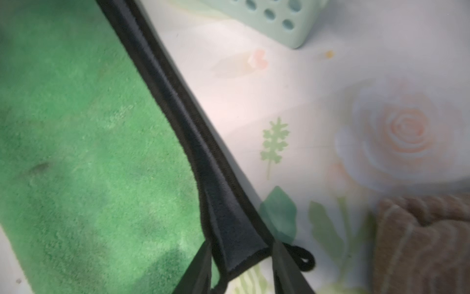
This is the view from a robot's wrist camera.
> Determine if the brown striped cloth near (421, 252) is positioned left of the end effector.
nope
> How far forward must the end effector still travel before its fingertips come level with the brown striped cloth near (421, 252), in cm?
roughly 1.0 cm
